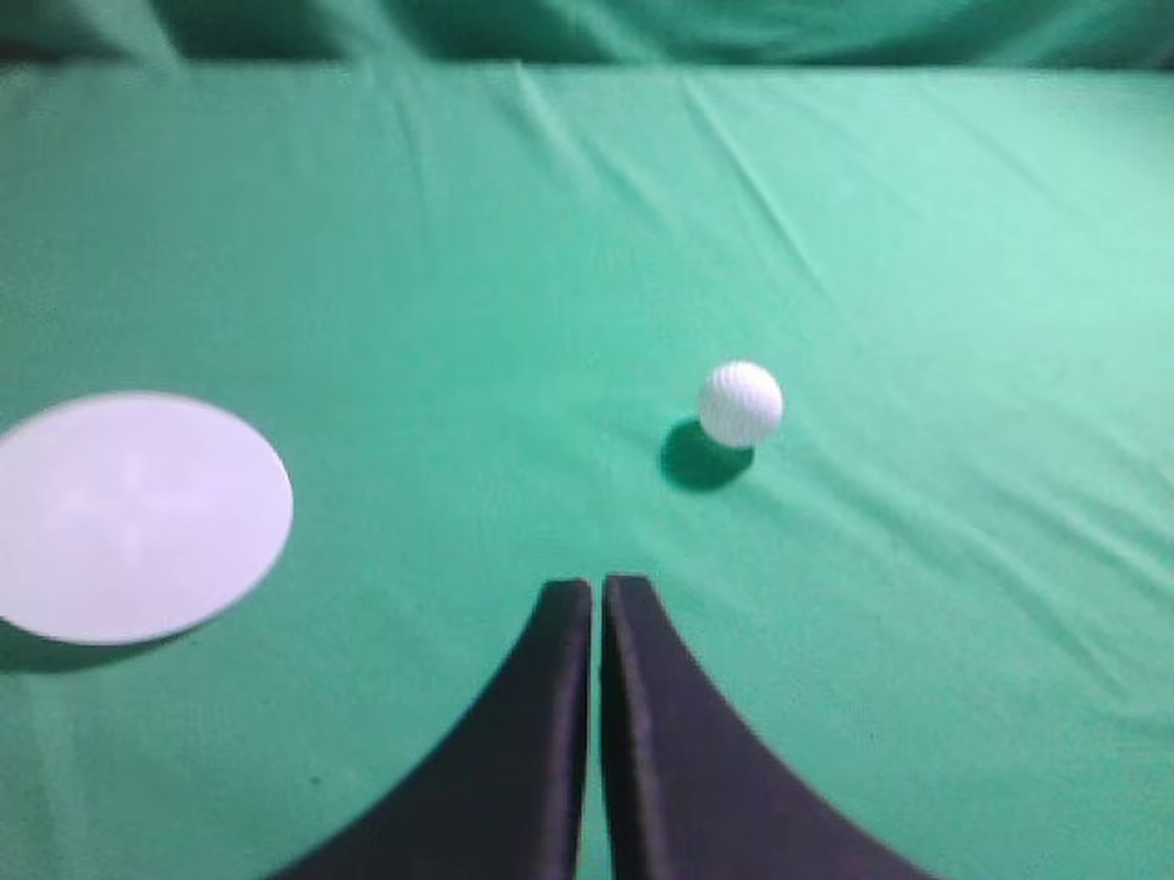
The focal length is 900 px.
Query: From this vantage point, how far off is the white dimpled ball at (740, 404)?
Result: Around 0.41 m
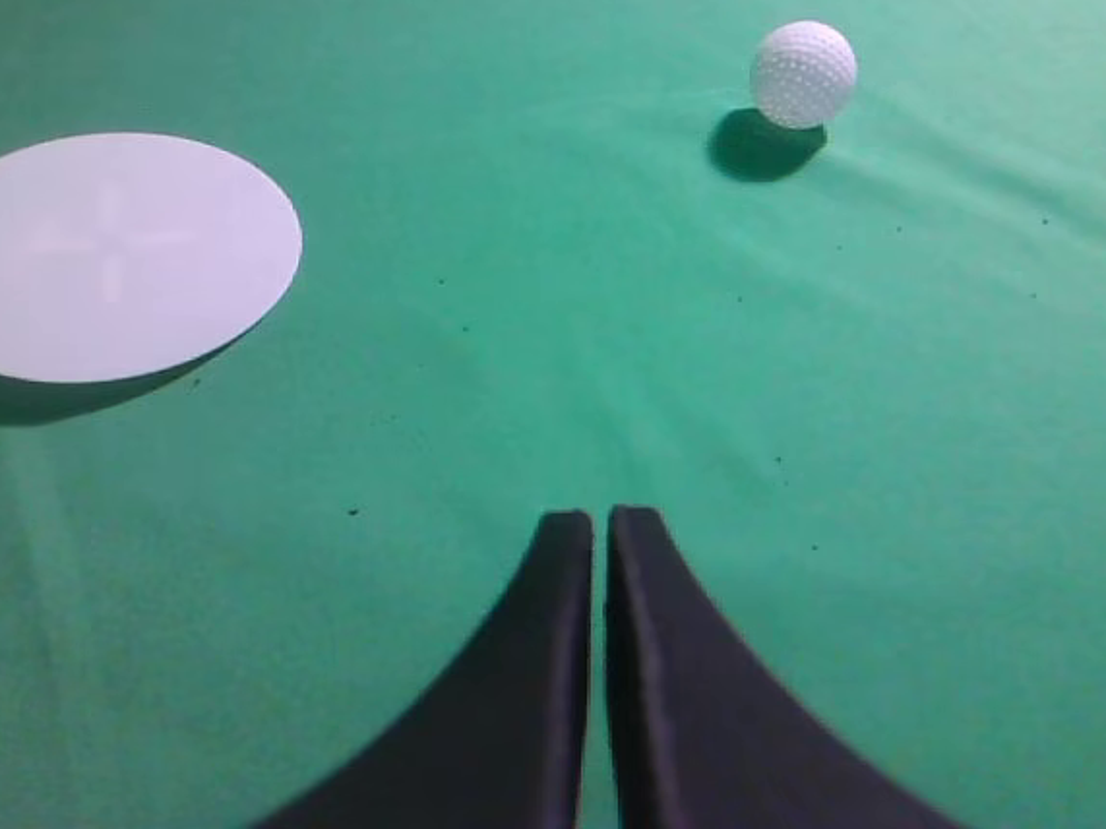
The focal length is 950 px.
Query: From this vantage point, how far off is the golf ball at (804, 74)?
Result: Around 0.35 m
